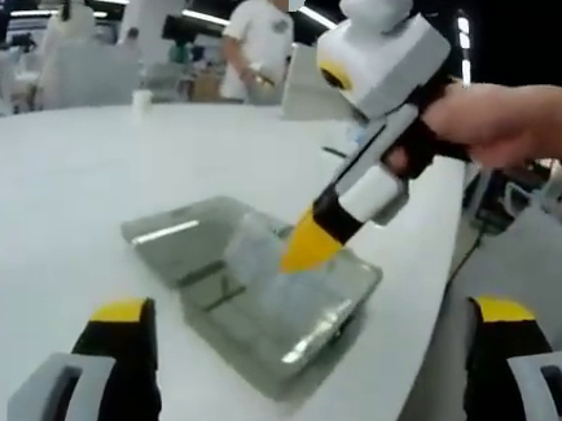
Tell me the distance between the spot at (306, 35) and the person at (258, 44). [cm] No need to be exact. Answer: 363 cm
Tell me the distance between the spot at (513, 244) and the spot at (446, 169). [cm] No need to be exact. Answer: 97 cm
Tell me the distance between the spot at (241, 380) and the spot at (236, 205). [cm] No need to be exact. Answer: 24 cm
